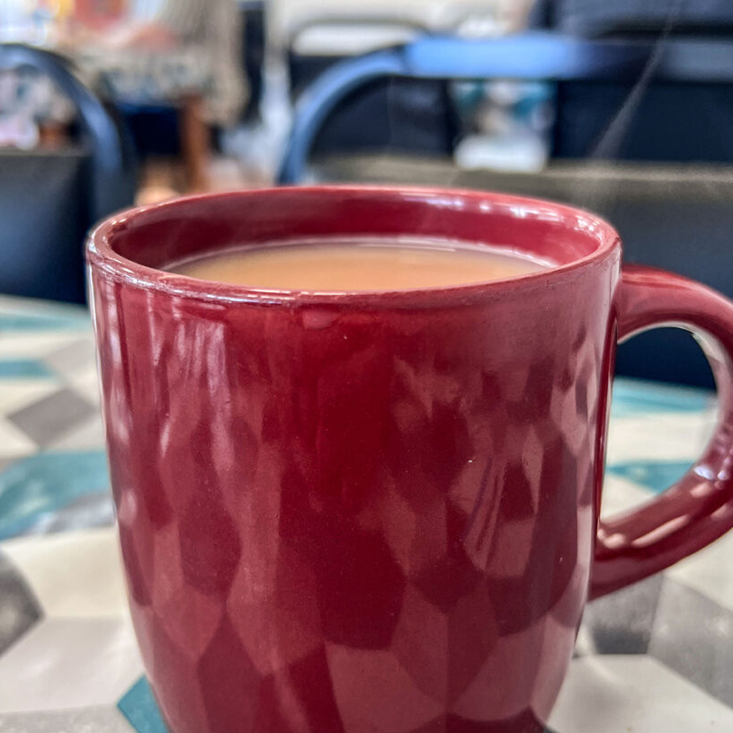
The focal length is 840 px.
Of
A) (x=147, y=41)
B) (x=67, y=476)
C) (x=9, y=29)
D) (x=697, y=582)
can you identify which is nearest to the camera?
(x=697, y=582)

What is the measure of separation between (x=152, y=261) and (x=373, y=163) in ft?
1.61

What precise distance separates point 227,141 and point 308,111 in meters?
4.41

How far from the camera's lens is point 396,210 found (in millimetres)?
291

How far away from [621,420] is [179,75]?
10.1ft

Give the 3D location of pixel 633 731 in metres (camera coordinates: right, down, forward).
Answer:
(0.08, 0.11, 0.25)

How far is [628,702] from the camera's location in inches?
10.5

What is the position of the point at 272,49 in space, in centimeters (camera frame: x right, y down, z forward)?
(-56, -187, 495)

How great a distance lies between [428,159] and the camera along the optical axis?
770mm

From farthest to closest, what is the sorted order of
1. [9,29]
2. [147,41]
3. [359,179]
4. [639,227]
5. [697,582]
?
[9,29]
[147,41]
[359,179]
[639,227]
[697,582]

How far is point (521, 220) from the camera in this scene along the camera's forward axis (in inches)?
10.4

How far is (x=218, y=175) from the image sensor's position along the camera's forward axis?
4669 millimetres

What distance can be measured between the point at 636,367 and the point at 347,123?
71.2 inches

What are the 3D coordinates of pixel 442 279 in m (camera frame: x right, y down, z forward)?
(0.02, -0.03, 0.27)

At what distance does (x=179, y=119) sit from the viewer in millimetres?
3809

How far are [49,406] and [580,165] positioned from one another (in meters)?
0.46

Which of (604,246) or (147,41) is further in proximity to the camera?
(147,41)

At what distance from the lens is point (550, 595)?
211mm

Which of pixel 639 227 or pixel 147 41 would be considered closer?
pixel 639 227

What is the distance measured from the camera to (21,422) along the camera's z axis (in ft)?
1.49

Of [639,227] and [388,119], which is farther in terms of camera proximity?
[388,119]

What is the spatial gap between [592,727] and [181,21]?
3526 mm

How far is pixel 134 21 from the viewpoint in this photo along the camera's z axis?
362 cm
